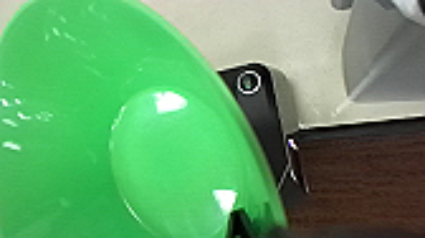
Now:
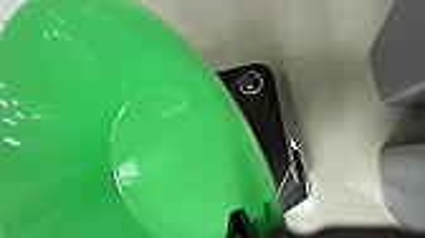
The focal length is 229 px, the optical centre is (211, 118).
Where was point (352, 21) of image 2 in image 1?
out of view
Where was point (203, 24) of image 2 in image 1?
out of view
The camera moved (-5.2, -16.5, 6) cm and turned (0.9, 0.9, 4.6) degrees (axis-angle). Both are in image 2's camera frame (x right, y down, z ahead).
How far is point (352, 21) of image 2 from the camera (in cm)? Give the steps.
In image 1: out of view, so can't triangulate
Estimated depth ≈ 74.6 cm
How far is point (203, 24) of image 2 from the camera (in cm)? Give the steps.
In image 1: out of view, so can't triangulate
Estimated depth ≈ 97.3 cm
